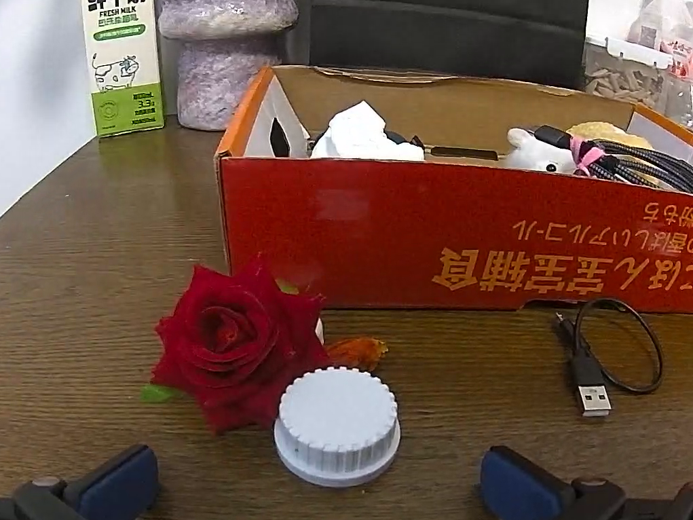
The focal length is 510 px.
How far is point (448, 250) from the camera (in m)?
0.200
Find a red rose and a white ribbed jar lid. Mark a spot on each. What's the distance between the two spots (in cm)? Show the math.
Red rose: at (237, 337), depth: about 15.7 cm
White ribbed jar lid: at (339, 430), depth: about 15.0 cm
Difference in the image plane: about 4.2 cm
Depth difference = 15.7 - 15.0 = 0.7 cm
Straight-line distance = sqrt(difference in the image plane^2 + depth difference^2) = sqrt(4.2^2 + 0.7^2) = 4.3 cm
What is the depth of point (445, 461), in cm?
16.0
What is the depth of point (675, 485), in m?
0.144
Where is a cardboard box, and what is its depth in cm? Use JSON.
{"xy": [459, 233], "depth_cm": 19.5}
